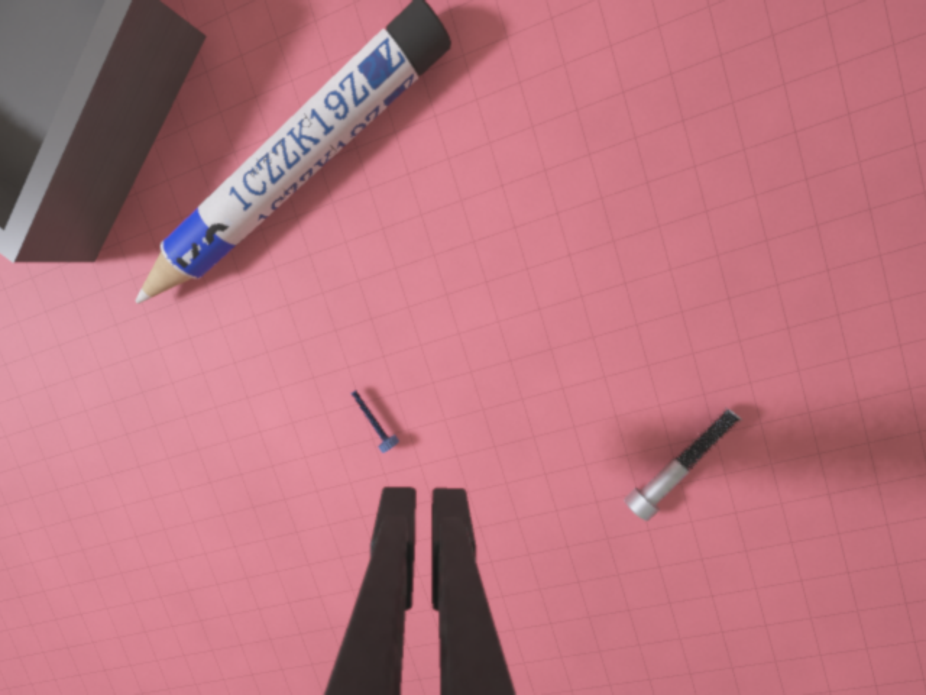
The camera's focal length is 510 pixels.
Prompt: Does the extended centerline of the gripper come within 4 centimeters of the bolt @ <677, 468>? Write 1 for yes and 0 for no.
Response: 0

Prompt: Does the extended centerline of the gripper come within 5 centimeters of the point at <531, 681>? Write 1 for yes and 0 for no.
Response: 0

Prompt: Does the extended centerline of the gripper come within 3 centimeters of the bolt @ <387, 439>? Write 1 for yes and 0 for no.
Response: 1

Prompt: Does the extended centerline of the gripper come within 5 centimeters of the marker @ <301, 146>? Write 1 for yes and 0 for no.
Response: 0

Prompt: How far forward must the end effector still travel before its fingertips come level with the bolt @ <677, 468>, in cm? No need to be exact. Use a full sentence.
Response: The approach-axis offset between the TCP and the bolt @ <677, 468> is 3 centimeters.

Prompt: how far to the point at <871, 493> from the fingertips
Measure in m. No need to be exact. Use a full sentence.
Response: The point at <871, 493> is located 0.14 meters from the end effector's fingertips.

